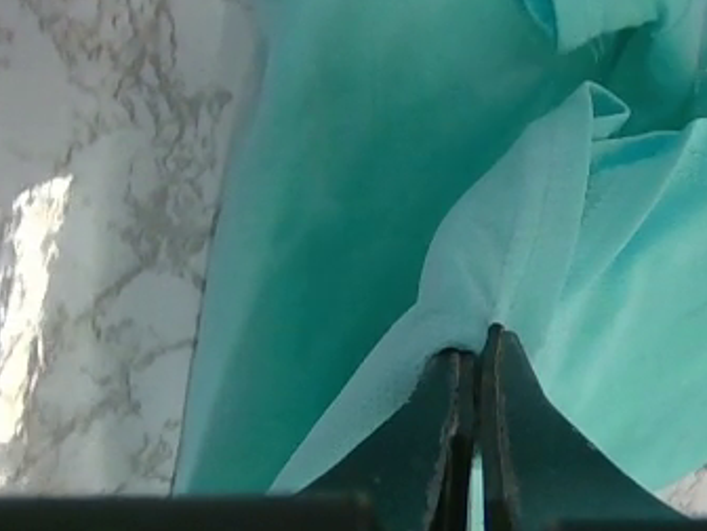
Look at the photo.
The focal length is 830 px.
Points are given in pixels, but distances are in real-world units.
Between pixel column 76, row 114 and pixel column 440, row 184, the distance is 9.4 cm.
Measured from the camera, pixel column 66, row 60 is 17.4 cm away.
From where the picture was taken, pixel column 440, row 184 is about 22.7 cm away.
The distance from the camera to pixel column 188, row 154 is 19.5 cm.
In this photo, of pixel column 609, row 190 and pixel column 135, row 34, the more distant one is pixel column 609, row 190.
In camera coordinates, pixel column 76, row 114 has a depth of 17.9 cm.
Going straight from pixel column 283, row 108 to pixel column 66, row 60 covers 4.7 cm.
